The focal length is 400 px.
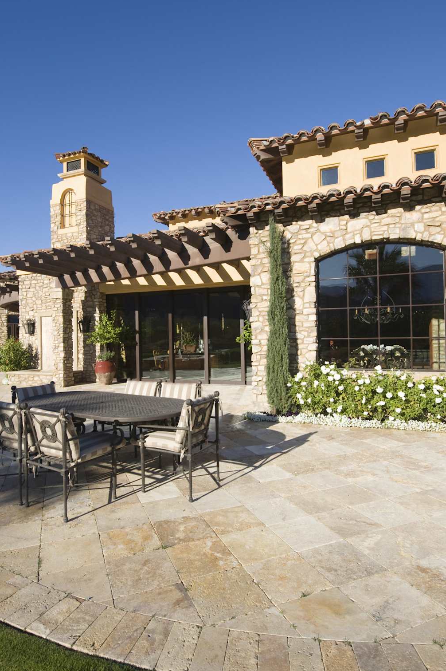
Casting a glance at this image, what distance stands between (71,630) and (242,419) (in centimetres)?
549

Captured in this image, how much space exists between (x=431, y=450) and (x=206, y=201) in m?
10.9

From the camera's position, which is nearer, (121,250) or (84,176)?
(121,250)

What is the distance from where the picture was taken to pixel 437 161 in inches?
326

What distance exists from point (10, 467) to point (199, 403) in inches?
105

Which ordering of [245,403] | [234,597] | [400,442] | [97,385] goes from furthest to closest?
[97,385] > [245,403] > [400,442] > [234,597]

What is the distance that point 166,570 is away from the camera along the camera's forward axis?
264 centimetres

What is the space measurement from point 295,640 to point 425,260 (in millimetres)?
6924

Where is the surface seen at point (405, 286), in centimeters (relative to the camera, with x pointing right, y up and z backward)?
(339, 92, -758)

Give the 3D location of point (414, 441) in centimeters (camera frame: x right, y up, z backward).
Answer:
(270, -150, -574)

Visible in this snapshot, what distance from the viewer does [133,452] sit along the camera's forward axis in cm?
537

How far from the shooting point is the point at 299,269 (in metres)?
7.90

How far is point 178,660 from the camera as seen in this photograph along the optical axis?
1903 millimetres

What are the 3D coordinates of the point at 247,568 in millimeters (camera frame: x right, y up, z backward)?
(159, -1566, -2692)

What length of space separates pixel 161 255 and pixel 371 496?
24.4ft

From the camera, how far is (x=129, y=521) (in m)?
3.38

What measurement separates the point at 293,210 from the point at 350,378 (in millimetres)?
3370

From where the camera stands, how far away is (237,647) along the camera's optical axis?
6.55ft

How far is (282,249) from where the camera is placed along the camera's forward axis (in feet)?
26.1

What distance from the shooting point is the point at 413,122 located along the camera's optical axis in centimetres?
827

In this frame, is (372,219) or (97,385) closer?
(372,219)

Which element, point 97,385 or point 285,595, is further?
point 97,385

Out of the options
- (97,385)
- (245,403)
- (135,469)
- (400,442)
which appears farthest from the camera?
(97,385)
